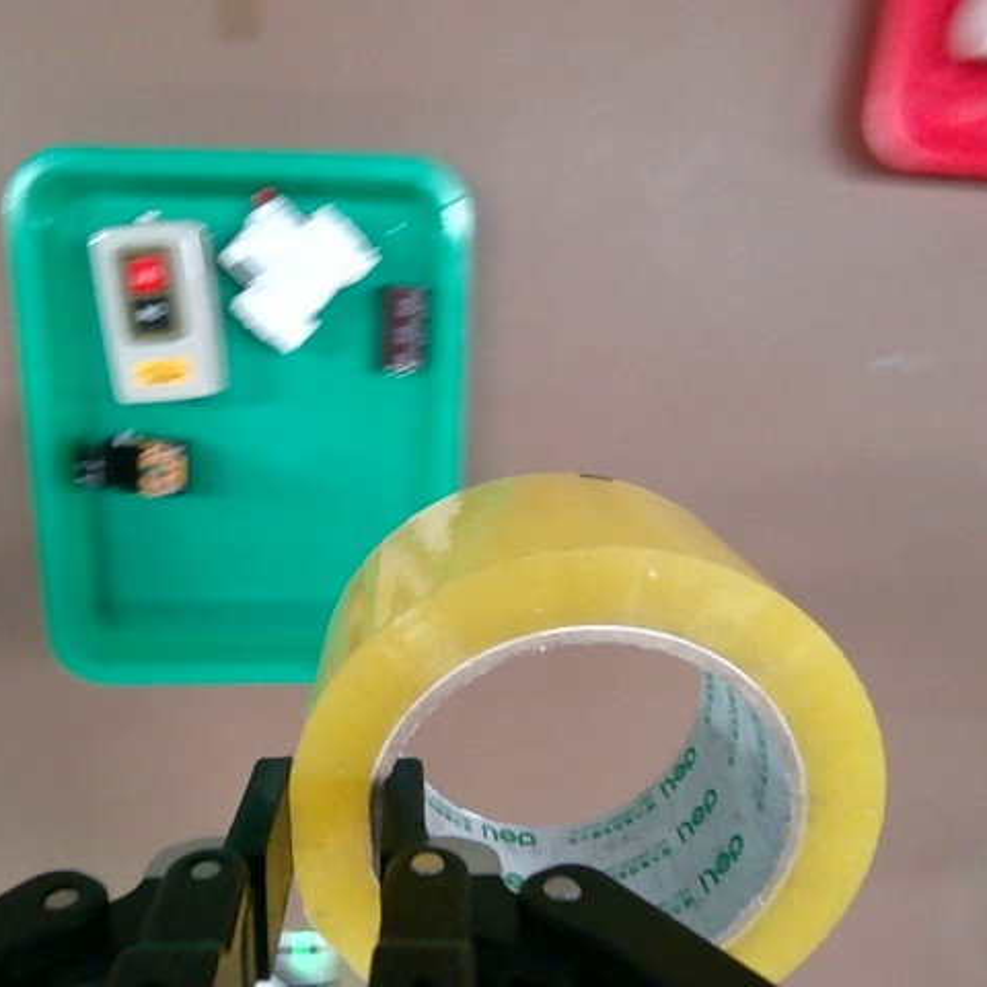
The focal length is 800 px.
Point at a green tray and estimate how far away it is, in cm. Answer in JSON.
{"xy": [210, 585], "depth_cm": 54.0}
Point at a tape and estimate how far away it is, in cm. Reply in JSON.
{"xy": [749, 842], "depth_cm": 16.1}
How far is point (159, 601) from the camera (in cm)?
54.2
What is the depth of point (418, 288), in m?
0.469
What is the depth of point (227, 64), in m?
0.456
